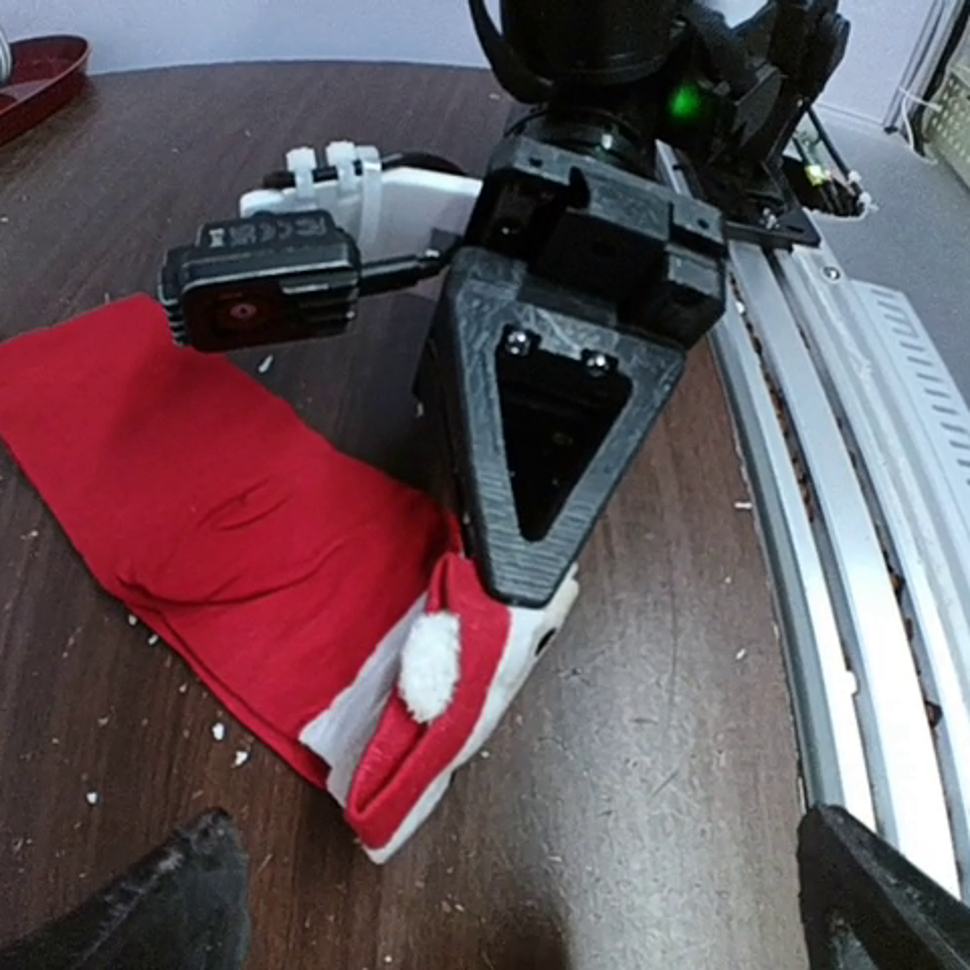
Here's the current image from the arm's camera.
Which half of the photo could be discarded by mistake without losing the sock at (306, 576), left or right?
right

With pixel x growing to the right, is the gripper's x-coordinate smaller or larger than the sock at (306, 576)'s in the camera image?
larger

